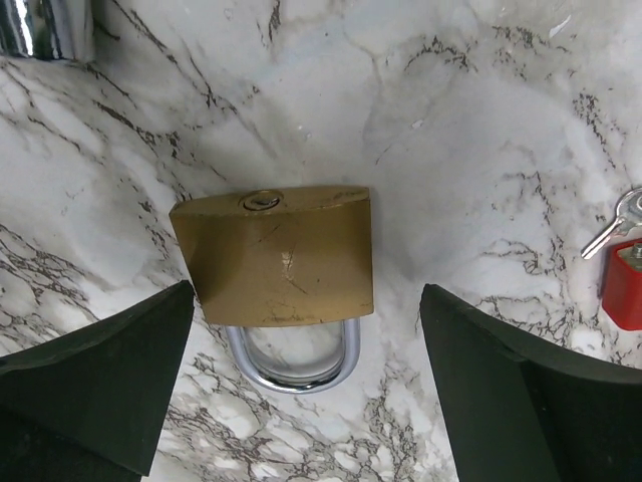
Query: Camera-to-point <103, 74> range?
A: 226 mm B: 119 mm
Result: B
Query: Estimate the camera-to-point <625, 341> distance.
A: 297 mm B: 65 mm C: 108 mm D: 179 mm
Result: D
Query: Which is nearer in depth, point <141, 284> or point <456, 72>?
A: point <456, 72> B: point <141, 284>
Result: A
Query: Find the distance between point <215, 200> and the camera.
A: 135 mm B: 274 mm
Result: A
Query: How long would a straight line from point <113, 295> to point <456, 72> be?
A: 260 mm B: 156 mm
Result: B
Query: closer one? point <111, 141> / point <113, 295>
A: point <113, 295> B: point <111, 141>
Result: B
